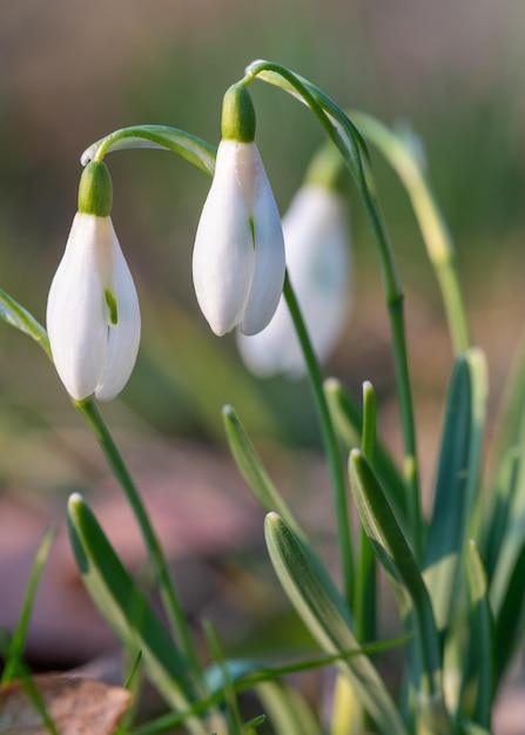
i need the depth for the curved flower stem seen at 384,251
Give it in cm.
I'd estimate 18.7 cm.
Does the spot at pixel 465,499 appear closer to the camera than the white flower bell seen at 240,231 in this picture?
No
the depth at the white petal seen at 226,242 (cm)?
About 16.9 cm from the camera.
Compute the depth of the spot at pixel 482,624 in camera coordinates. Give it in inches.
About 7.6 in from the camera.
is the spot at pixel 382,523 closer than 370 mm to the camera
Yes
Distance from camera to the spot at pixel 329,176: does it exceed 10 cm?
Yes
